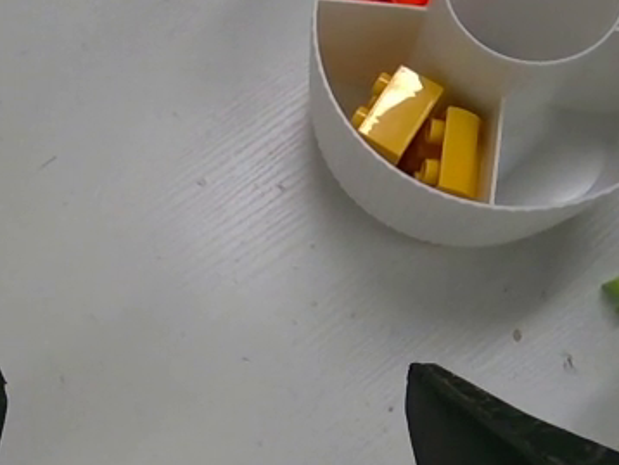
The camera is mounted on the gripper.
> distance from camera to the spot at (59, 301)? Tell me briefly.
The spot at (59, 301) is at a depth of 33.1 cm.
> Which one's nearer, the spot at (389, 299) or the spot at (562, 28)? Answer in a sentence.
Comparing how far the spot at (389, 299) and the spot at (562, 28) are from the camera, the nearer is the spot at (562, 28).
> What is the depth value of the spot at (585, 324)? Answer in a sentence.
From where the picture was taken, the spot at (585, 324) is about 34.0 cm away.
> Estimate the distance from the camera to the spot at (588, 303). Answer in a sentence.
Measured from the camera, the spot at (588, 303) is 34.2 cm away.
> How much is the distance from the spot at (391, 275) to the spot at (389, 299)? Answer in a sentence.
As the crow flies, the spot at (391, 275) to the spot at (389, 299) is 1.2 cm.
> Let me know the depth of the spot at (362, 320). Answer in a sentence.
Seen from the camera, the spot at (362, 320) lies at a depth of 33.5 cm.
